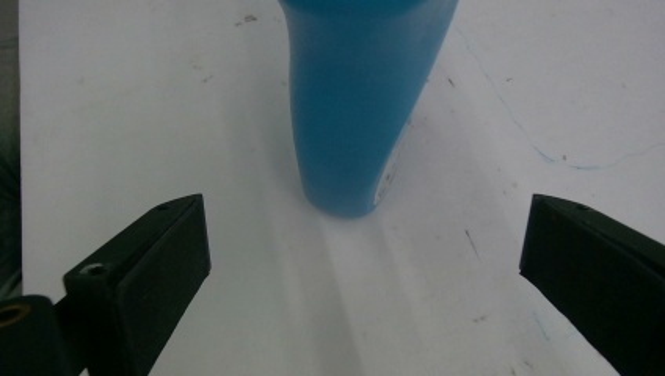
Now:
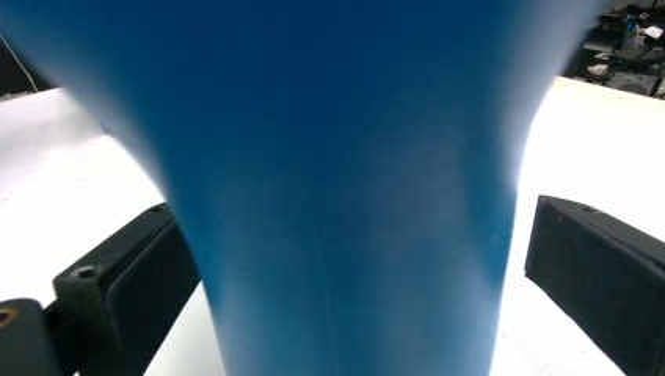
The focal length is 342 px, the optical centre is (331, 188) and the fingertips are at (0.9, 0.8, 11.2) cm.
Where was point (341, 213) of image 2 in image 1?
[362, 45]
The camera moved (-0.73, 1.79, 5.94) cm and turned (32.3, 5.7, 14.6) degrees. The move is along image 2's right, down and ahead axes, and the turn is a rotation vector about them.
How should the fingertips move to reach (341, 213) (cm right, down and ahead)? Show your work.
Match in image 1: (362, 45)
Lens distortion: small, but the parallax is too slight for a reliable depth
Depth by eye ≈ 6.2 cm
Right of the camera = (x − centre x) × depth / focal length = (341 − 331) × 6.2 / 342 = 0.2 cm
Down from the camera = (y − centre y) × depth / focal length = (213 − 188) × 6.2 / 342 = 0.5 cm
Offset = (right, down, depth) − fingertips = (0.2, 0.5, 6.2) − (0.9, 0.8, 11.2) = (-0.7, -0.3, -5.0) cm
Between the fingers? no
